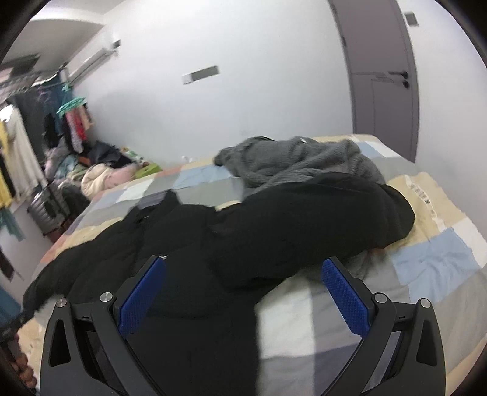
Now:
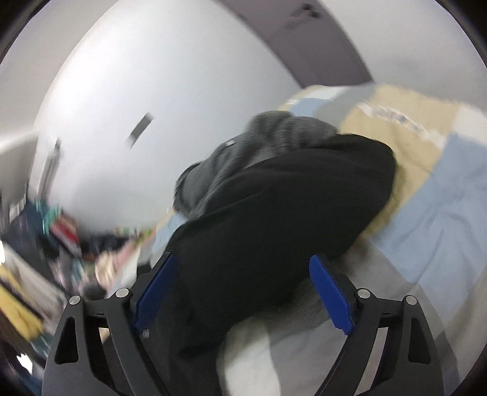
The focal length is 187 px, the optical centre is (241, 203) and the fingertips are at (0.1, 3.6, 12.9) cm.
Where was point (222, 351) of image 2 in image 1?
[261, 293]
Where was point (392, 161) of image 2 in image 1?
[412, 220]
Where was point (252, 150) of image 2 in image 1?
[336, 160]
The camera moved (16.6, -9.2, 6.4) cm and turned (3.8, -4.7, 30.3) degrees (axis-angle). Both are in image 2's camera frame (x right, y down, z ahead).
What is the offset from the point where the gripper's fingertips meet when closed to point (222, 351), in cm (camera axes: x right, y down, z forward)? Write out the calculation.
In image 1: (261, 293)
Lens distortion: too large to triangulate
Depth by eye ~ 21.7 cm
Right of the camera ~ -2.9 cm
Down from the camera ~ 22.3 cm
From the fingertips = (right, down, depth) - fingertips = (-2.9, 22.3, 21.7) - (0.1, 3.6, 12.9) = (-3.0, 18.7, 8.8) cm
Between the fingers? no
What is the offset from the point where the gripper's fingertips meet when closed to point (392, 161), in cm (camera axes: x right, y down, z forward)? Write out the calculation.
In image 1: (412, 220)
Lens distortion: too large to triangulate
Depth by eye ~ 20.4 cm
Right of the camera ~ 22.3 cm
Down from the camera ~ -6.3 cm
From the fingertips = (right, down, depth) - fingertips = (22.3, -6.3, 20.4) - (0.1, 3.6, 12.9) = (22.2, -9.9, 7.5) cm
Between the fingers? no
